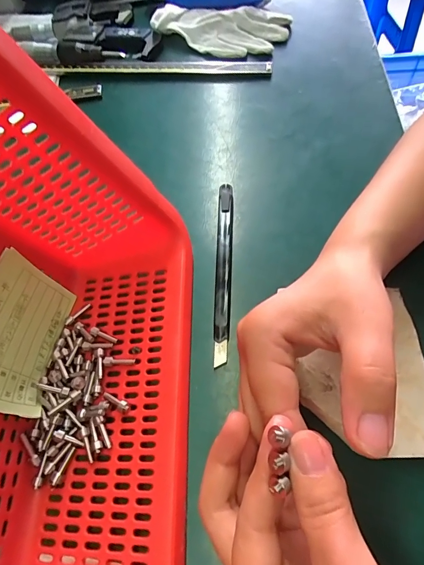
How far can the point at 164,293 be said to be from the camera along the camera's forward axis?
26.1cm

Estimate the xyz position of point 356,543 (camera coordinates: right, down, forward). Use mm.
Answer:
(49, 89, 120)

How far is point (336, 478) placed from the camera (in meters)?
0.13

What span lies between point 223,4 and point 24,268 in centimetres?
37.8

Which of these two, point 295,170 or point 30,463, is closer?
point 30,463

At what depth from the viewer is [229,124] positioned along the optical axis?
13.52 inches

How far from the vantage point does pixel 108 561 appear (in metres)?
0.20

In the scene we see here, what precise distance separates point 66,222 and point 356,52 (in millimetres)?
354

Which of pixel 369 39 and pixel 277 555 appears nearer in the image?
pixel 277 555

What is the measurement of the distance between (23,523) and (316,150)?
35.5cm

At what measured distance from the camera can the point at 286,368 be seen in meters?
0.16

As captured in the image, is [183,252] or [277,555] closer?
[277,555]

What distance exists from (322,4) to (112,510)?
0.54 meters

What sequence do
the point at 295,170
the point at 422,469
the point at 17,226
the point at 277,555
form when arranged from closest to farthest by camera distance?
the point at 277,555
the point at 422,469
the point at 17,226
the point at 295,170

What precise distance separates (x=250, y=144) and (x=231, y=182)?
42 millimetres

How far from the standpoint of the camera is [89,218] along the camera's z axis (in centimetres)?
24.6

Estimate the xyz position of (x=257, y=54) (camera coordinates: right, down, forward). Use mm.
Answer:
(49, -246, 381)

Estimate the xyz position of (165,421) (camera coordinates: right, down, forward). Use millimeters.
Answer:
(-29, 88, 222)

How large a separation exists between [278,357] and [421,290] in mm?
162

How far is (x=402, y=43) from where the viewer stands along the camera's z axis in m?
1.30

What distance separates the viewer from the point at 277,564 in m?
0.13

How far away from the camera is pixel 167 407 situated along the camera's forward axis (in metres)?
0.23

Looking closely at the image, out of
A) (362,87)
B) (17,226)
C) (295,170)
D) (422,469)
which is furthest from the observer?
(362,87)
